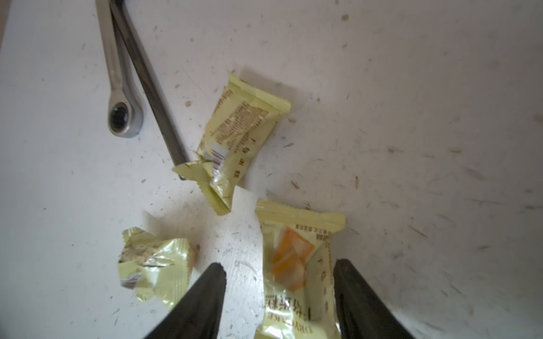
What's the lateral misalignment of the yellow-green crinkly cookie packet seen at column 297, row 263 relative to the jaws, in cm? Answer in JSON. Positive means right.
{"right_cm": 1.1}
